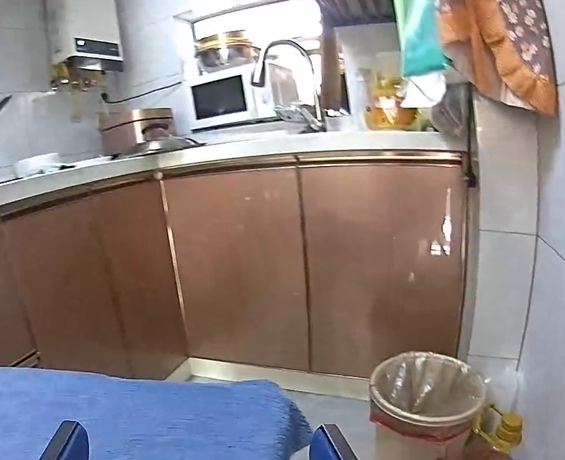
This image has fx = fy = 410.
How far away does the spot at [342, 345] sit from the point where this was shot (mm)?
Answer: 1185 millimetres.
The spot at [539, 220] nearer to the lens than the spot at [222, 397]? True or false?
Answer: False.
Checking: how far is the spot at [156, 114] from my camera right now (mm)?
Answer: 1567 millimetres.
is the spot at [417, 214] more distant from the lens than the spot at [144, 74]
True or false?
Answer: False.
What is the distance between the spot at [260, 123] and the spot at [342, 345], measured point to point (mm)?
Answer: 950 millimetres.
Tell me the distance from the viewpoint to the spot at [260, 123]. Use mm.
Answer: 1659 millimetres.
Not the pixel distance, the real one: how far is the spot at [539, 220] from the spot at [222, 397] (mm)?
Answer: 741 millimetres.
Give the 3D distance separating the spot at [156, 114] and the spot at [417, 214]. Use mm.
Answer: 1083 millimetres.
